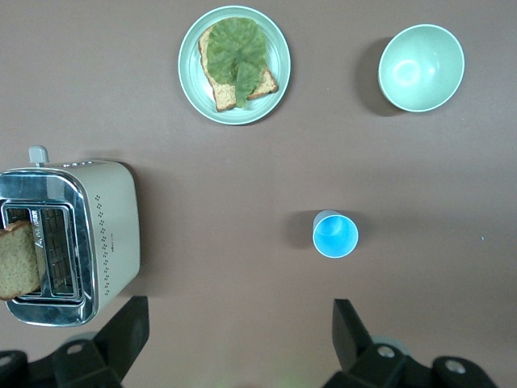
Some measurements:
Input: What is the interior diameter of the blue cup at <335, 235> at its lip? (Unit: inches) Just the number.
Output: 2.7
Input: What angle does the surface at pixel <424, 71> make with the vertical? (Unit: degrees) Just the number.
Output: 73
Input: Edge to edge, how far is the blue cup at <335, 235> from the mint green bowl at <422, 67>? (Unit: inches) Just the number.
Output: 8.2
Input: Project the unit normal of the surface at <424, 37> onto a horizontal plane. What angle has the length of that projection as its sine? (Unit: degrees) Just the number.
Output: 57
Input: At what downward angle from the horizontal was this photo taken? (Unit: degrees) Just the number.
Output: 79
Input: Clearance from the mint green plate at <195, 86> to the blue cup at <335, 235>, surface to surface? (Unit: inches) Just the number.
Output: 7.9
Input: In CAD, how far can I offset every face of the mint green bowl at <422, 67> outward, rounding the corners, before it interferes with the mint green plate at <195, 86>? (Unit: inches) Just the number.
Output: 6.0
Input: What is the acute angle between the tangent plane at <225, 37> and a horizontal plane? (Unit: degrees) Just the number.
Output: 1
